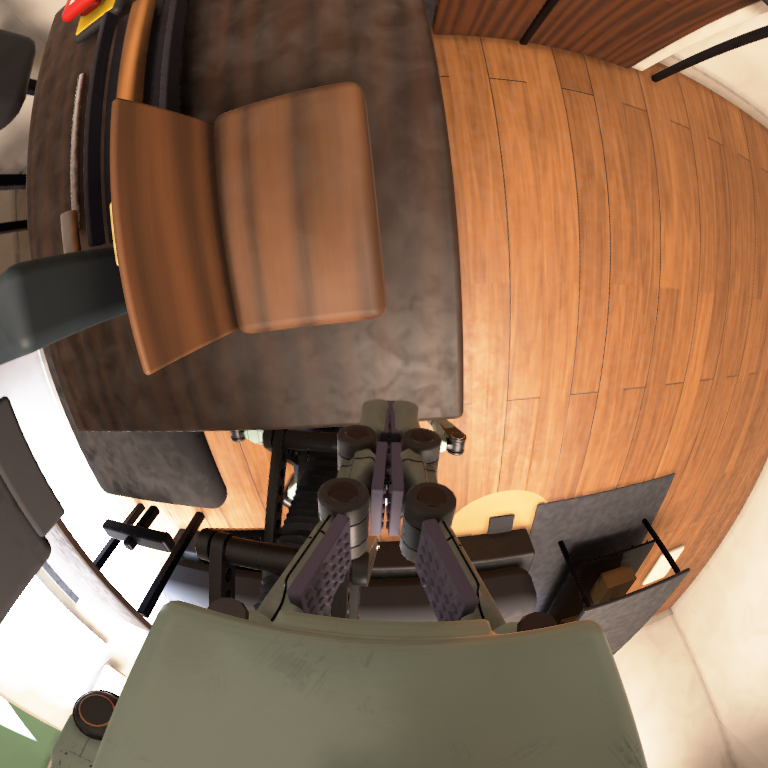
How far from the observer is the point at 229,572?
41.3cm

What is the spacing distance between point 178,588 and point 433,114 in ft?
6.571

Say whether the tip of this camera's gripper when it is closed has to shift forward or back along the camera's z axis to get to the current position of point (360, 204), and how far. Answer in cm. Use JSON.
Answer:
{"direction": "forward", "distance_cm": 9.8}

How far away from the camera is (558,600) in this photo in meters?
1.500

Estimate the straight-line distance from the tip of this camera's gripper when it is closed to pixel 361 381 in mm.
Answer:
243

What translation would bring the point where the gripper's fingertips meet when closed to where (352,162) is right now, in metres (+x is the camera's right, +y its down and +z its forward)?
(-0.027, -0.200, 0.084)

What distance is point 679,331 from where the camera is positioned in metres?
1.044

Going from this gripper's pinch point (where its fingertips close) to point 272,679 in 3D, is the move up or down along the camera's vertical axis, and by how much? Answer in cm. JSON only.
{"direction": "down", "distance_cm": 1.7}

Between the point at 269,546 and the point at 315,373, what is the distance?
0.846 ft

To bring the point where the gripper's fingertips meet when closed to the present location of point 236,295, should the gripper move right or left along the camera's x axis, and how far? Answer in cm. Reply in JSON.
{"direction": "left", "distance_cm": 13.4}

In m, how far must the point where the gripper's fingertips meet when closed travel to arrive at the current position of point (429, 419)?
0.263

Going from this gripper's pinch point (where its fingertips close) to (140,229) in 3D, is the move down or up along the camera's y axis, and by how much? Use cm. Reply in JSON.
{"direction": "up", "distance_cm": 13.1}

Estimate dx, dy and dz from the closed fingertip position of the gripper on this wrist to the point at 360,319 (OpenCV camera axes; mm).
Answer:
(-22, -79, 141)

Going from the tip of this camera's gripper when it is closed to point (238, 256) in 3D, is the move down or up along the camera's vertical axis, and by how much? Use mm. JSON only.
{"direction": "up", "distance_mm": 135}

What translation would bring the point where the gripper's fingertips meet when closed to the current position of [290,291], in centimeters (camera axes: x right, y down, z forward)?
(-8.1, -10.2, 12.8)

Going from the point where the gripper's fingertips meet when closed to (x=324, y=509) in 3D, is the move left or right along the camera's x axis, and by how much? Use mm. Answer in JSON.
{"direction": "left", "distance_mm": 18}

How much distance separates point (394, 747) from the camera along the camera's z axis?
2.3 centimetres

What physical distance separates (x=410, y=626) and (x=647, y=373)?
1.586 m

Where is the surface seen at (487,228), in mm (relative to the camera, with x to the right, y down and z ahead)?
(339, -510, 967)

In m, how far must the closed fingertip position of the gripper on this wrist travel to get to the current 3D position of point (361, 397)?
0.250
